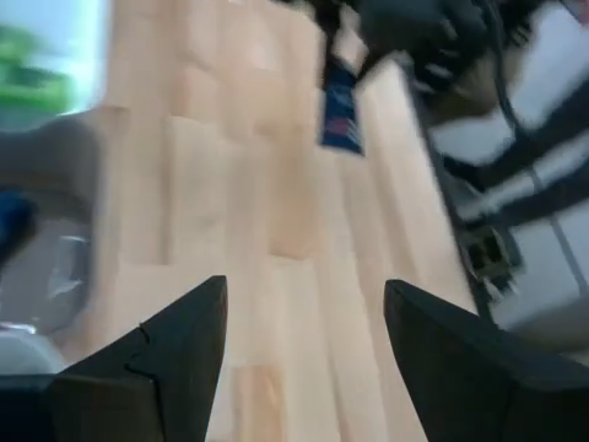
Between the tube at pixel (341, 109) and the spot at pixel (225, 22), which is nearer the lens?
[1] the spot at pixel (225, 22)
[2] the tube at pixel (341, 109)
2
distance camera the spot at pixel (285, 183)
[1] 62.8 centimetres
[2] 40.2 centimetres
2
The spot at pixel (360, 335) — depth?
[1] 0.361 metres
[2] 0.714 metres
1
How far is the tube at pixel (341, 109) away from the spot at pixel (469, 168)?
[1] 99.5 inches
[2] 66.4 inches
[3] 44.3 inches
2
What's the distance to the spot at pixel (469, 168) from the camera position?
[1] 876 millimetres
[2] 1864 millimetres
2
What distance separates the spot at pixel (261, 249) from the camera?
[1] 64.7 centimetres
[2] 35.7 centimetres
2
